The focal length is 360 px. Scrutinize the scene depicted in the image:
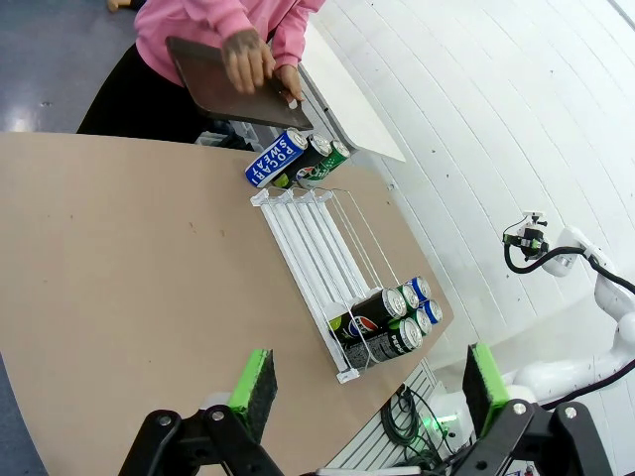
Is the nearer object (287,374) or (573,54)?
(287,374)

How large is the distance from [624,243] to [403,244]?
1.370 meters

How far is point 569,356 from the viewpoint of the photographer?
1.568 m

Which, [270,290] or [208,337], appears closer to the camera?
[208,337]

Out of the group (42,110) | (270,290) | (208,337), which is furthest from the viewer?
(42,110)

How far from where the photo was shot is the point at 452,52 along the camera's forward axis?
1894mm

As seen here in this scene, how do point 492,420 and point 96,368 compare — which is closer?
point 492,420

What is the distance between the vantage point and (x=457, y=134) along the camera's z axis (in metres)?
1.925

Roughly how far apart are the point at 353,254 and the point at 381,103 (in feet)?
5.488

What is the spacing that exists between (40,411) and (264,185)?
570 mm

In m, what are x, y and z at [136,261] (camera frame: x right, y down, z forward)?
(-0.236, 0.026, 0.432)

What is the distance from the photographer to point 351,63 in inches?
90.62

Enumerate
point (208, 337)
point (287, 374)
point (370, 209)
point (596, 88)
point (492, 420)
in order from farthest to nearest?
point (596, 88), point (370, 209), point (287, 374), point (208, 337), point (492, 420)

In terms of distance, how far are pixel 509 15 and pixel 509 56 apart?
302mm

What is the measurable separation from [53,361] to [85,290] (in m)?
0.098

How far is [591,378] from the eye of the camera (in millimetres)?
678

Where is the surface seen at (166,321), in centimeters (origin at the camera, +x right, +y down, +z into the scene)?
(-19.2, 10.3, 42.5)

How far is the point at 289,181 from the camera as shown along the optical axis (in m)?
0.752

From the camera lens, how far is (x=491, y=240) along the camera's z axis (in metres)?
1.857

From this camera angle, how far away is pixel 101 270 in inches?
15.33

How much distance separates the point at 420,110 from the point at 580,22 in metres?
1.230

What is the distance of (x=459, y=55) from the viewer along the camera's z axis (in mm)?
1870

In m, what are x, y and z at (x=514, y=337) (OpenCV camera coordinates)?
(1.130, 0.548, 1.781)
